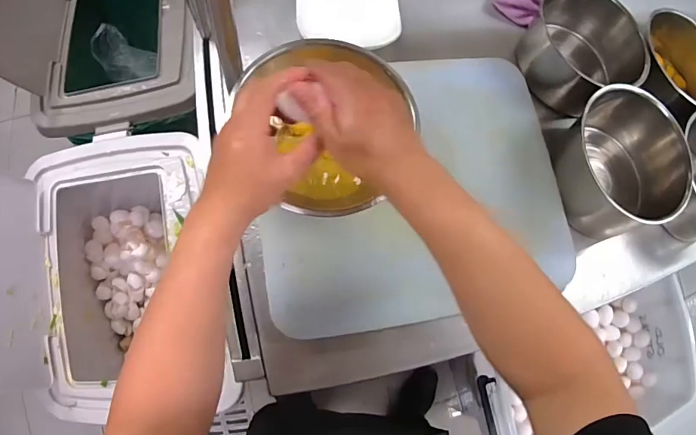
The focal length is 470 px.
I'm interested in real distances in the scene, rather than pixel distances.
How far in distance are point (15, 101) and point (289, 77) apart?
1842 millimetres

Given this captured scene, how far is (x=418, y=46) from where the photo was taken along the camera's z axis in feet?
2.267

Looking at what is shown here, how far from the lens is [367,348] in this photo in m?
0.553

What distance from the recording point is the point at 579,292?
23.16 inches

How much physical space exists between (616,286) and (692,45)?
20.05 inches

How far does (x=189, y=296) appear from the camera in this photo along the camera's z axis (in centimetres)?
35.8

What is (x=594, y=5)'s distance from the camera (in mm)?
608

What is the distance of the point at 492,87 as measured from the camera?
63.2cm

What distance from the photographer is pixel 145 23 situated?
1106 millimetres

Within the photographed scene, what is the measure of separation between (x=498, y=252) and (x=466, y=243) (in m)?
0.028

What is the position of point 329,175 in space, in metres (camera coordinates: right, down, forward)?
(-0.022, -0.049, 0.538)

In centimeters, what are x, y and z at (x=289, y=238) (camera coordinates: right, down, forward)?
(-6.7, 2.4, 52.8)

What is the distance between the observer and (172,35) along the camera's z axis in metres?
0.828

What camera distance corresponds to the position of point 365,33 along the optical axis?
1.976 ft

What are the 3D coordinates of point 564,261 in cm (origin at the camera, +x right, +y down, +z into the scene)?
(28.5, 6.6, 56.7)
